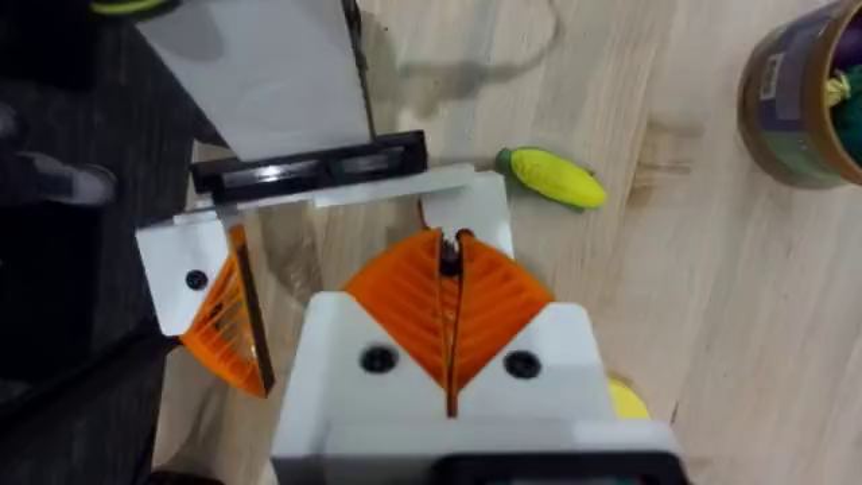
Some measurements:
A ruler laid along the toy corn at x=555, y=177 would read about 9.4 centimeters.
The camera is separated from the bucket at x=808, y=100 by 32.5 centimeters.
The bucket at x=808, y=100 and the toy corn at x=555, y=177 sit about 17.0 centimeters from each other.
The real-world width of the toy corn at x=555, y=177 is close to 3.4 centimeters.
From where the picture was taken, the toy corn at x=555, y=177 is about 38.0 centimeters away.
